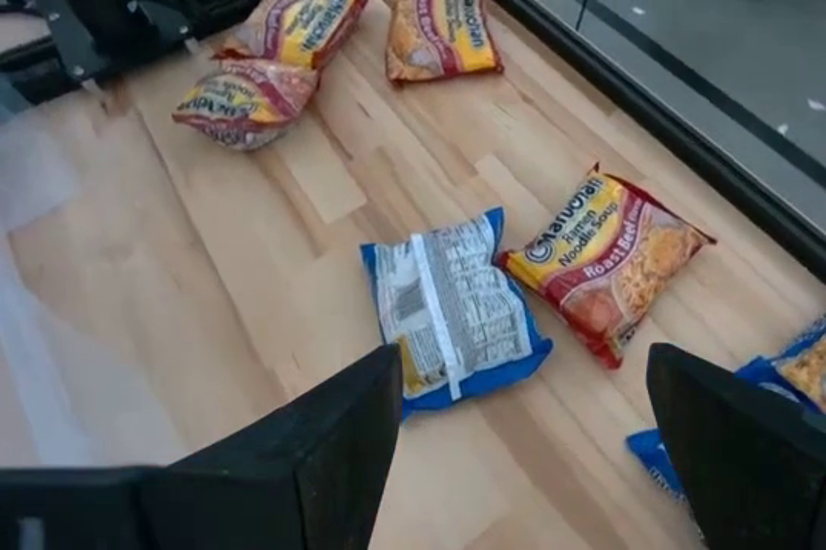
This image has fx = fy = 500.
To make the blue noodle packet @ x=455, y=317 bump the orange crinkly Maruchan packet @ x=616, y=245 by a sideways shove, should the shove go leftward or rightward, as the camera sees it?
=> rightward
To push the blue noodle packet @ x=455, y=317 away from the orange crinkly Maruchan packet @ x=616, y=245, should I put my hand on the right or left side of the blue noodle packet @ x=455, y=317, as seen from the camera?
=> right
